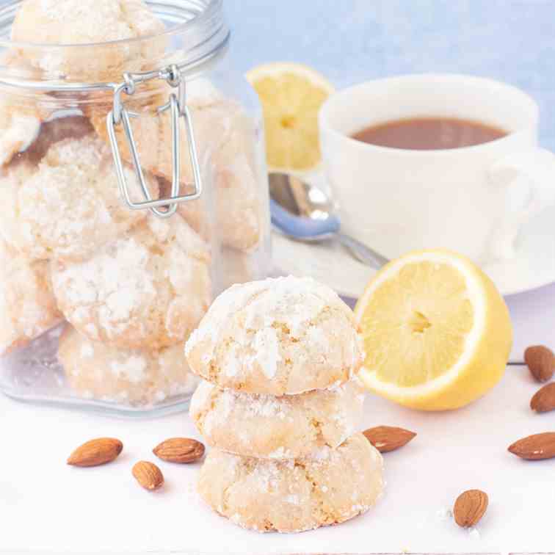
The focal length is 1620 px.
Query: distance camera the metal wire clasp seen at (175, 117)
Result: It's about 22.7 in away.
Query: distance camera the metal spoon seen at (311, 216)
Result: It's about 29.4 in away.
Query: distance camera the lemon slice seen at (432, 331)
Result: It's about 23.7 in away.
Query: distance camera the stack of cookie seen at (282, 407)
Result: It's about 20.9 in away.
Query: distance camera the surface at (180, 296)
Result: It's about 23.4 in away.
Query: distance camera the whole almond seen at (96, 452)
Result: It's about 22.9 in away.
